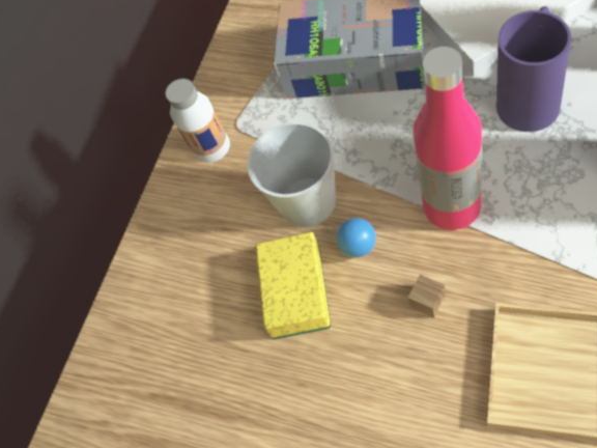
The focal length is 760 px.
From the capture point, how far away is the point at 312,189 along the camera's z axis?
2.359 ft

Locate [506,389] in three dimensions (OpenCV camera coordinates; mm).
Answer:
(187, 149, 680)

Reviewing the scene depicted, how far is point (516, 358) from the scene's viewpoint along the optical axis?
2.267 ft

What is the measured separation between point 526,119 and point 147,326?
17.51 inches

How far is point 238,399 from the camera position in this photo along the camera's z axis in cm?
73.3

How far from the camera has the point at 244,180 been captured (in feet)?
2.775

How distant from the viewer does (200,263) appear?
809 mm

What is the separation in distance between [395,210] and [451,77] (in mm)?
240

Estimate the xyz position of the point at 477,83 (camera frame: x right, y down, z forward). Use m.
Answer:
(0.201, -0.158, 0.838)

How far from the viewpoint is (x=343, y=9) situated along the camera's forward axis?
84.2 cm

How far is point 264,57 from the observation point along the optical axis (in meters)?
0.922

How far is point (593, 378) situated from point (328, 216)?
0.304 metres

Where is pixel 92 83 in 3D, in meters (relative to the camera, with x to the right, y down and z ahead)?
(-0.274, -0.188, 1.025)

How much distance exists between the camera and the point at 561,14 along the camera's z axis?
832 mm

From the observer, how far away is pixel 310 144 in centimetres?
77.6
